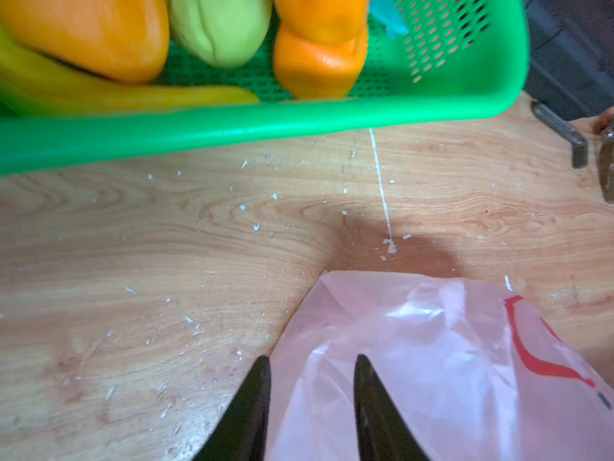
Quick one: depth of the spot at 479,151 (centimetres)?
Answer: 30.5 cm
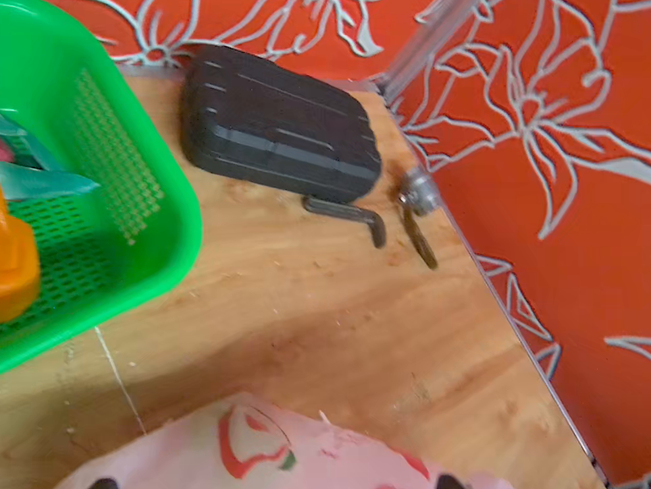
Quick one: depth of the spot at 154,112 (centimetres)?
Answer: 48.3 cm
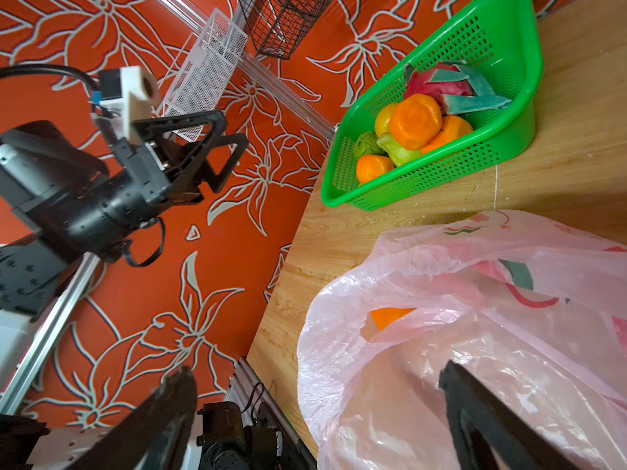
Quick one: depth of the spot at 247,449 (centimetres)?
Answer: 42.8 cm
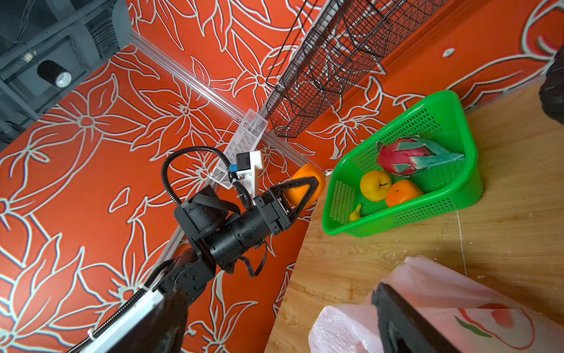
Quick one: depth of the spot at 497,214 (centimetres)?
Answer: 34.8 cm
